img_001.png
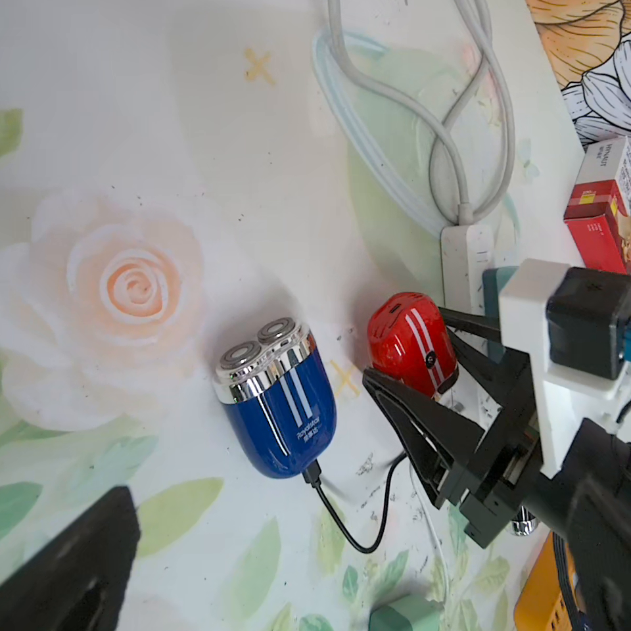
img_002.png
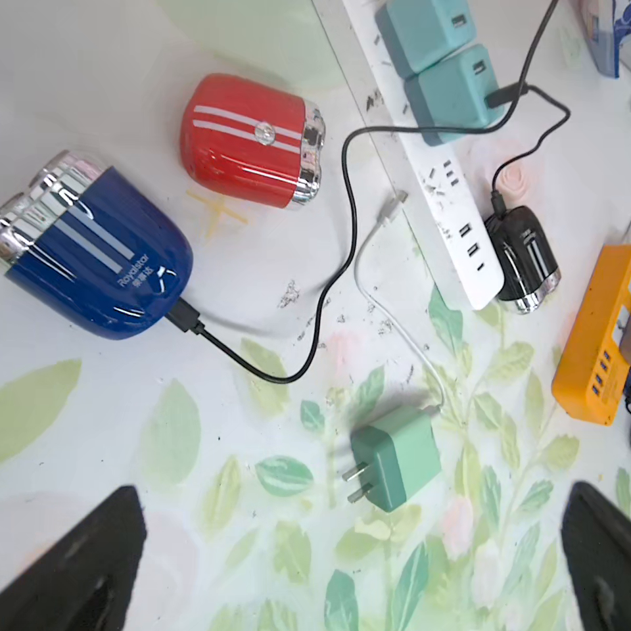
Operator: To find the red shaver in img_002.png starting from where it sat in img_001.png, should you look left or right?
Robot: left
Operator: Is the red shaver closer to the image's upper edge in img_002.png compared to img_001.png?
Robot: yes
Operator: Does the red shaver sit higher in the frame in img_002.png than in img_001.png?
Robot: yes
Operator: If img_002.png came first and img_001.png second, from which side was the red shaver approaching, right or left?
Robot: left
